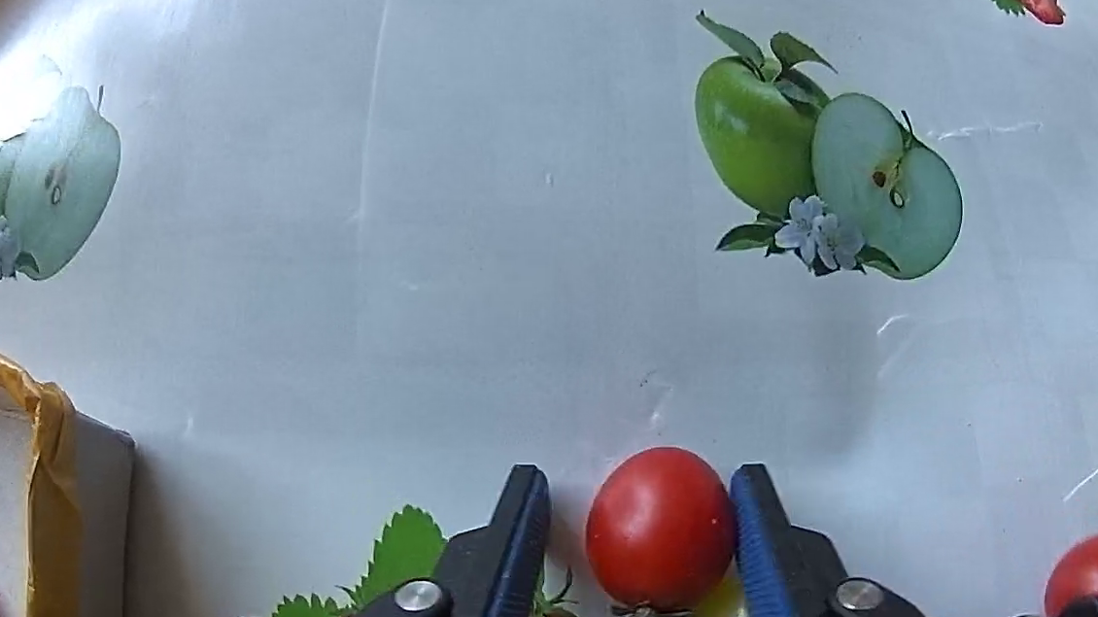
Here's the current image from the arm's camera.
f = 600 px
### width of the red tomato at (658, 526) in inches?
1.1 inches

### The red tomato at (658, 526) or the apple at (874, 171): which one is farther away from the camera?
The apple

